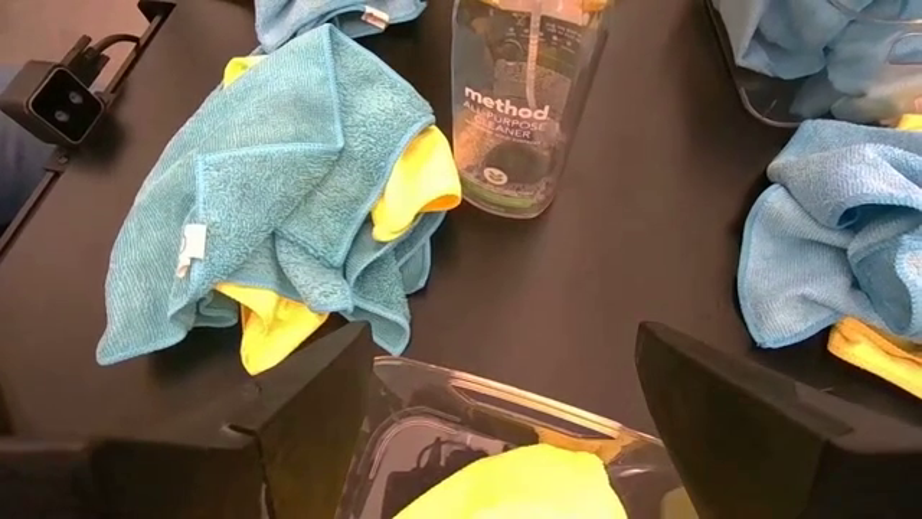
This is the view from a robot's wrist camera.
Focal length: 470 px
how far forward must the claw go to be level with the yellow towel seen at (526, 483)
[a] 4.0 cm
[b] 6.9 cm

[b] 6.9 cm

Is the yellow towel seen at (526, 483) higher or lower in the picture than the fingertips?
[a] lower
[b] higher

[a] lower

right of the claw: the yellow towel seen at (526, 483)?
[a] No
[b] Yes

[b] Yes

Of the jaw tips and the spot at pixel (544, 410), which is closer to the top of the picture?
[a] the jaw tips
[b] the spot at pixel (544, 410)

[a] the jaw tips

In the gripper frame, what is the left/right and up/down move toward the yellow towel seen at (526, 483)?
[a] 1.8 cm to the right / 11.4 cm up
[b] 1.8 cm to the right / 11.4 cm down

[b] 1.8 cm to the right / 11.4 cm down

